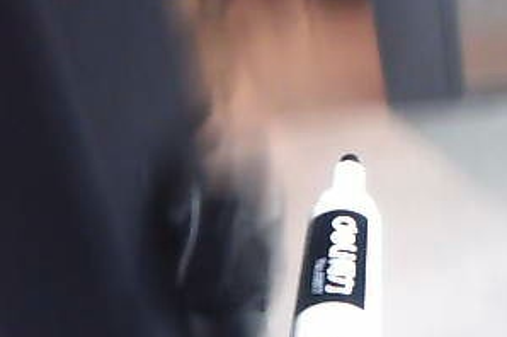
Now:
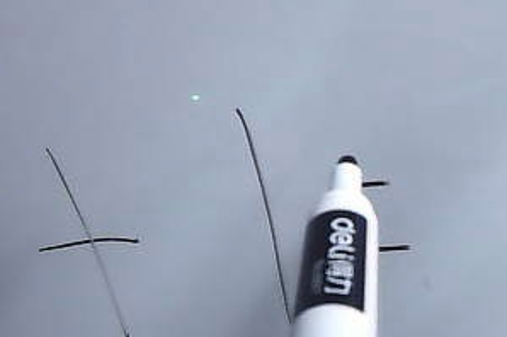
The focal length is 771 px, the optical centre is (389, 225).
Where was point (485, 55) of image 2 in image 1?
out of view
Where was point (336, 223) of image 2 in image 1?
moved
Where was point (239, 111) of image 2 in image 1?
out of view
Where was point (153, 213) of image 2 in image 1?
out of view
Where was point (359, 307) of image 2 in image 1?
moved
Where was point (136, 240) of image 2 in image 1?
out of view
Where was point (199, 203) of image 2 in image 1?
out of view
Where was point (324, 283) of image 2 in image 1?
moved
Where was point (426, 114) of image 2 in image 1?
out of view
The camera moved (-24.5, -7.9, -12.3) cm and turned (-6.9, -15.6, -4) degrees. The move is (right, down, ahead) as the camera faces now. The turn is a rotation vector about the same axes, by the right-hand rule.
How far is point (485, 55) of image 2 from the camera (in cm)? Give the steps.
In image 1: out of view, so can't triangulate
Estimated depth ≈ 24.3 cm
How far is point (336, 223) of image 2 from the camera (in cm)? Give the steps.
In image 1: it moved, so can't triangulate
Estimated depth ≈ 14.7 cm
